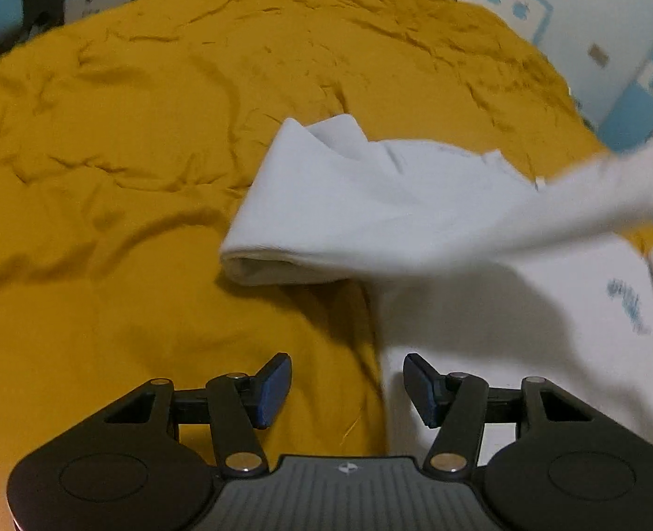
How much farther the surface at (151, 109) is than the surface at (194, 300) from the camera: 10.3 cm.
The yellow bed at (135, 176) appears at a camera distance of 22.0 cm.
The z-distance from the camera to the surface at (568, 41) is 134.8 cm.
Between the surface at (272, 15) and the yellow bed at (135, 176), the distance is 64.9 cm.
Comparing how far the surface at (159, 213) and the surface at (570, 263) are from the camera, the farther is the surface at (570, 263).
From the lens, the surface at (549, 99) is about 105.8 cm away.
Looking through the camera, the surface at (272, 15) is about 63.3 cm away.
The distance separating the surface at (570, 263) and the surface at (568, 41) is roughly 202.0 cm.
